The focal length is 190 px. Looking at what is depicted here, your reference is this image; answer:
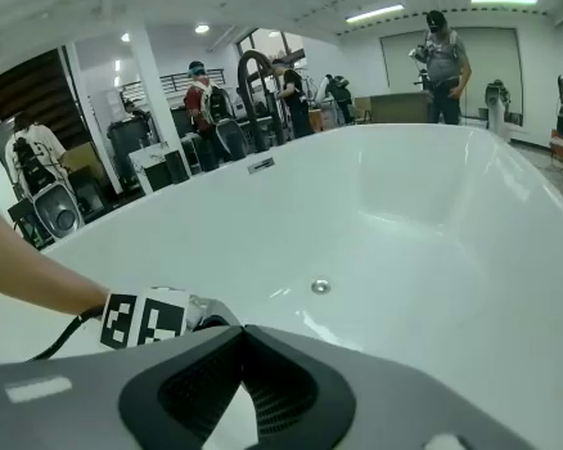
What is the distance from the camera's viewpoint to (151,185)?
1.791 metres

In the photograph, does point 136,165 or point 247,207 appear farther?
point 136,165

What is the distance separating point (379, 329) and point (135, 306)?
619 mm

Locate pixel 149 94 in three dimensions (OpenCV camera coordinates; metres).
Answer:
(-1.596, -1.699, 1.828)

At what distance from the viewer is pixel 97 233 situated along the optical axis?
1.030 feet

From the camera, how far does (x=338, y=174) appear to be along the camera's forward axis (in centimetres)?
89.0

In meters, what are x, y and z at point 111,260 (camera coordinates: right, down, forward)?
(-0.395, 0.084, 0.343)

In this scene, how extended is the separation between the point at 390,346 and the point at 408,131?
0.874m

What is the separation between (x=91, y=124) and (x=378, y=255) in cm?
315.9

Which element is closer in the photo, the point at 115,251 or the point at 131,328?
the point at 131,328

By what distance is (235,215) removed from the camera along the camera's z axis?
564 millimetres

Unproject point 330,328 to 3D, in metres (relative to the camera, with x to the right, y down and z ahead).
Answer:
(0.160, 0.314, 0.554)

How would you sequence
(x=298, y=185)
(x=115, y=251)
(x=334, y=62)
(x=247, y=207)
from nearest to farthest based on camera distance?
(x=115, y=251) < (x=247, y=207) < (x=298, y=185) < (x=334, y=62)

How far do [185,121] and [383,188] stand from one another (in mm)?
2892

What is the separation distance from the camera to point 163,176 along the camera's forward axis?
187.3 cm

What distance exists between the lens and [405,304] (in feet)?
1.849

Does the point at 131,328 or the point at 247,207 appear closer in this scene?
the point at 131,328

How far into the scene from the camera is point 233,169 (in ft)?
1.756

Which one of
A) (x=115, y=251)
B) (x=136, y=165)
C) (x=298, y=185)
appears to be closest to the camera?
(x=115, y=251)

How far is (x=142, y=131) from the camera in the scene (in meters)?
2.072

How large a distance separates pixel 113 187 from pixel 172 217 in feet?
8.141

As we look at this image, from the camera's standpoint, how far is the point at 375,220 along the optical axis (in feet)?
3.199

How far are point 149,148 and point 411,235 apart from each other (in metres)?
2.349
